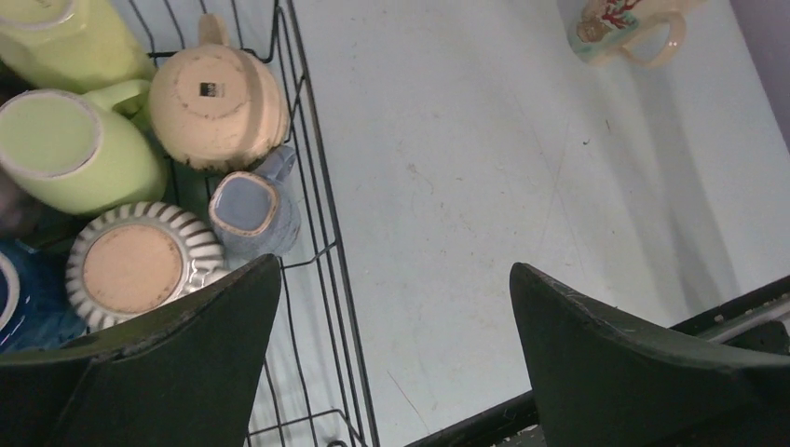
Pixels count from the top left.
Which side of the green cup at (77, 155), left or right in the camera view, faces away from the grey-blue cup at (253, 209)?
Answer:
left
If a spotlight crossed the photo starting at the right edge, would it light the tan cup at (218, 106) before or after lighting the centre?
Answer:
after
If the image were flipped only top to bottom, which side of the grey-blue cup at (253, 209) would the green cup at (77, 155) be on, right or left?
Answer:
left
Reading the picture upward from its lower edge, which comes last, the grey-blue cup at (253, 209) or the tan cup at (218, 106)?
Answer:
the tan cup
